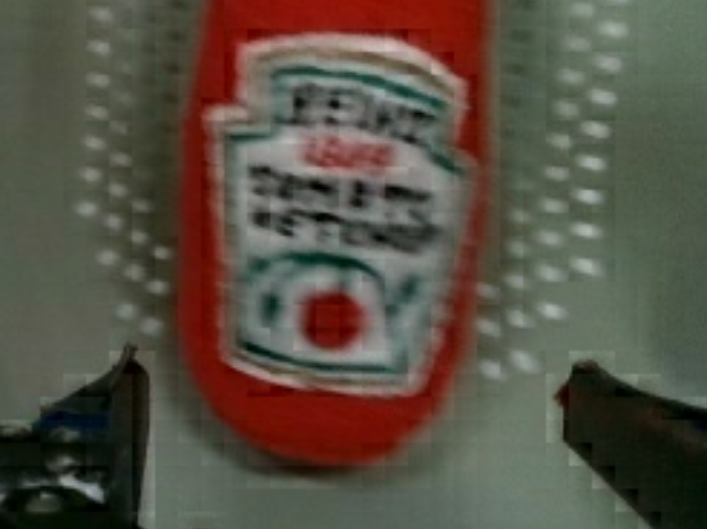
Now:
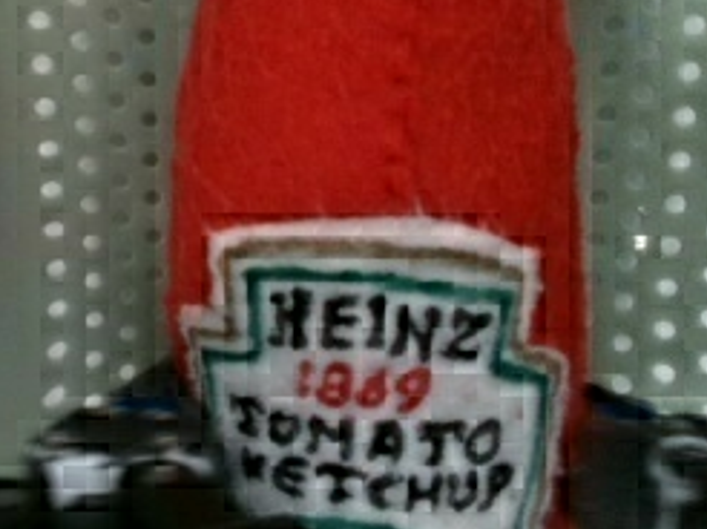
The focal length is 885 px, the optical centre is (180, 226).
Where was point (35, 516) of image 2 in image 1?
on the gripper
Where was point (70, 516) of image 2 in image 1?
on the gripper
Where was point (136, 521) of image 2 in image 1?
on the gripper
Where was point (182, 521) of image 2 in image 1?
on the gripper
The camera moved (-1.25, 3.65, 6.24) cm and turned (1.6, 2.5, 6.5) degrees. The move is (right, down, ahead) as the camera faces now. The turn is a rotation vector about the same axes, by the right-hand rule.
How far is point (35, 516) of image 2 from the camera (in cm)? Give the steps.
Match in image 1: it moves with the camera, so can't triangulate
Depth by eye ~ 10.2 cm
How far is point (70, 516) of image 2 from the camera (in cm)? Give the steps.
Match in image 1: it moves with the camera, so can't triangulate
Depth by eye ~ 10.8 cm
